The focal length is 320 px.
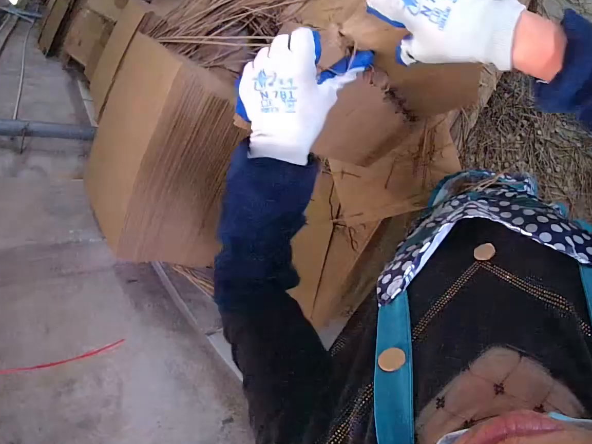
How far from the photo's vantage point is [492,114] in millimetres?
1012

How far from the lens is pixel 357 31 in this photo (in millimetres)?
240

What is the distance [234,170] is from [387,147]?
0.347 m

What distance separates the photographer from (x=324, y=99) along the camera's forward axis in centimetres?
28.2

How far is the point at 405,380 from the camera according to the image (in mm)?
190

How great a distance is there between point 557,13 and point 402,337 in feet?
4.797

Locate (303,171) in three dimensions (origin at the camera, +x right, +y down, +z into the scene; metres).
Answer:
(0.007, -0.051, 0.323)

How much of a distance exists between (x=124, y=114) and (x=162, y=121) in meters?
0.112

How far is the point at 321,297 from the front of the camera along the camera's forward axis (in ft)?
2.460

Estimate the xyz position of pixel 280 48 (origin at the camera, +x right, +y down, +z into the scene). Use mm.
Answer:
(-19, -155, 254)

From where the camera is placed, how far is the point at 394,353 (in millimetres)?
210

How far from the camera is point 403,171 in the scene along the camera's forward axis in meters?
0.589

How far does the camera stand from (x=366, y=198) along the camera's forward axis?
2.114ft

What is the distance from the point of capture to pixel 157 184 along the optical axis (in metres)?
0.713

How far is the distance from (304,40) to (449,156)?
42.0cm

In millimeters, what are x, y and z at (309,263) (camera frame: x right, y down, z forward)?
(33, 100, 755)
